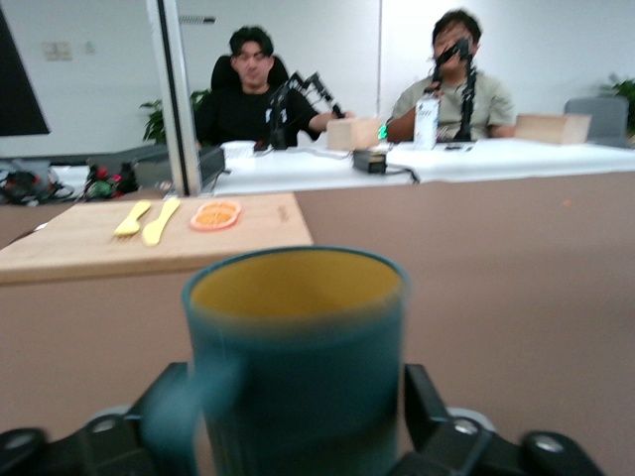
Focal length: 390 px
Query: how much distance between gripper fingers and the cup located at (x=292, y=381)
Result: ~6.0 cm
